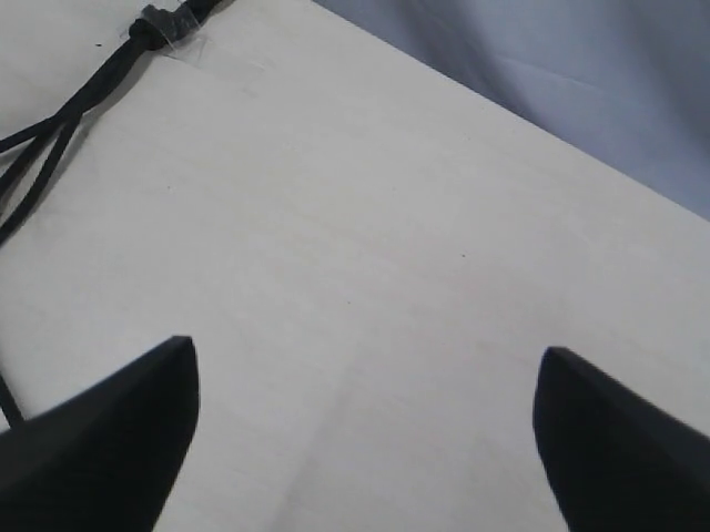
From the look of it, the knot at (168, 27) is 39 centimetres from the camera.
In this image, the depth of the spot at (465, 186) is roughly 41 centimetres.
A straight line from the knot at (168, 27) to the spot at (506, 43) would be 44 centimetres long.
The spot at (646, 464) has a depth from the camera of 8 centimetres.
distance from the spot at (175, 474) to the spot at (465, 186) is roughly 34 centimetres
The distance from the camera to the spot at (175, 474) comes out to 11 centimetres.
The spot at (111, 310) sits 31 centimetres from the camera.
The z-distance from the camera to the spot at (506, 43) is 68 centimetres.
